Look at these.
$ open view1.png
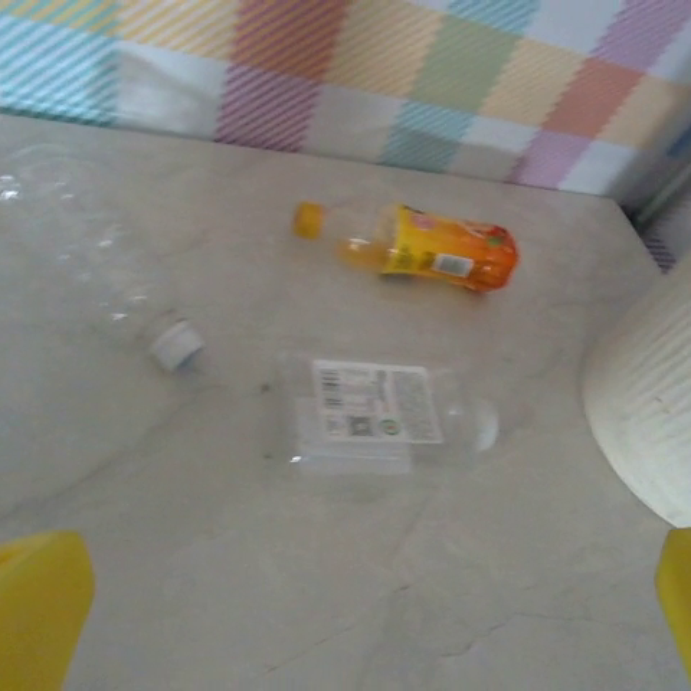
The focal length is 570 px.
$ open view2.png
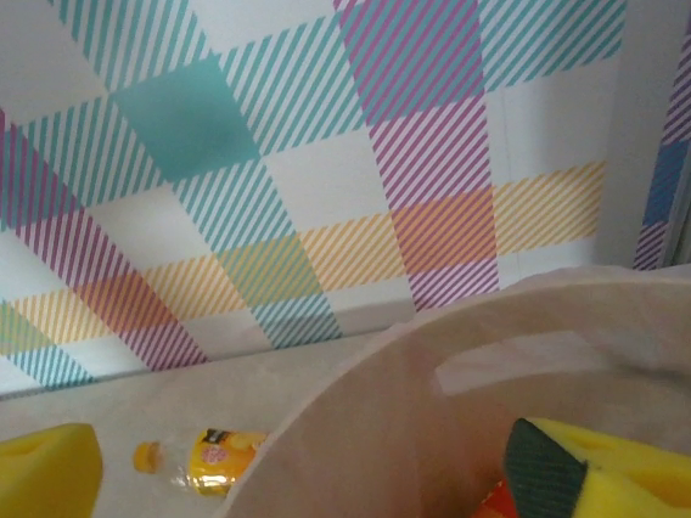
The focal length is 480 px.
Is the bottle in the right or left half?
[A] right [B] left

B

